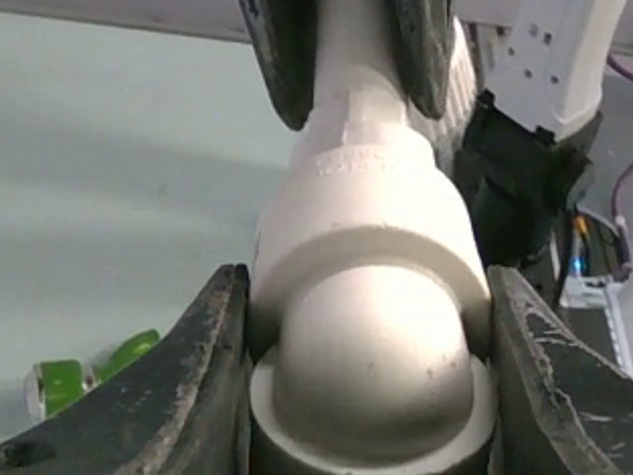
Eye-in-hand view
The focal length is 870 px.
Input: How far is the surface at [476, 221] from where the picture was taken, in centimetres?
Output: approximately 64.4 cm
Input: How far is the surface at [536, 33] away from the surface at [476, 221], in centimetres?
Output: approximately 17.6 cm
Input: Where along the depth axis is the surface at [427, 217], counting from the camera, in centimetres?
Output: approximately 12.2 cm
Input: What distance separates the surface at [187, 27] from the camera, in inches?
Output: approximately 36.0 in
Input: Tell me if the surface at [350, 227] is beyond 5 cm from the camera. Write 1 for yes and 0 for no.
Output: 1
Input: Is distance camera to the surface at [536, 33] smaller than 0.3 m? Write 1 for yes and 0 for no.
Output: 0
